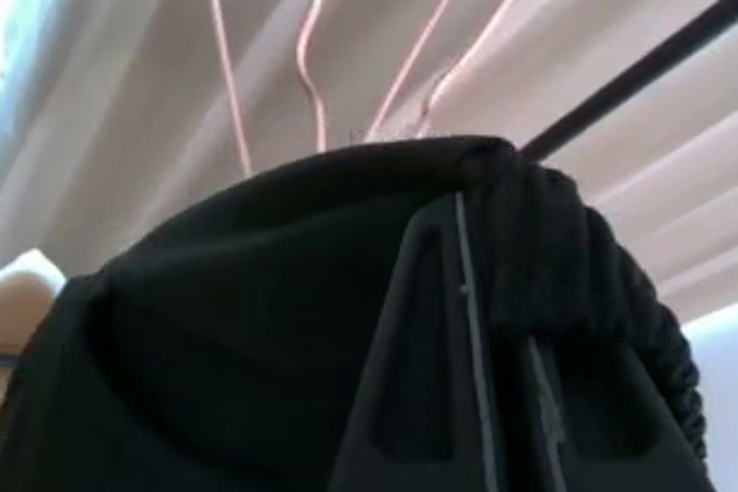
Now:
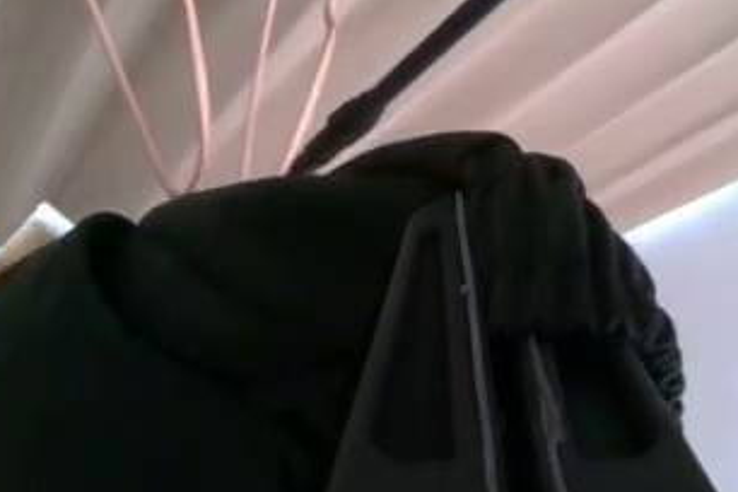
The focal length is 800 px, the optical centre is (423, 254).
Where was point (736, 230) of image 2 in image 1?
out of view
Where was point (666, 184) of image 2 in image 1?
out of view
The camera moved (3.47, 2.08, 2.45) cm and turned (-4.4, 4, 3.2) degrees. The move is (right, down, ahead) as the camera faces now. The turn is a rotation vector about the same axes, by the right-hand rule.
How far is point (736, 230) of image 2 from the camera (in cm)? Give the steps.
Same point in image 1: out of view, so can't triangulate
Depth by eye ~ 153.3 cm
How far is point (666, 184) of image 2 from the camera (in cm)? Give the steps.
Same point in image 1: out of view, so can't triangulate
Depth by eye ~ 153.2 cm
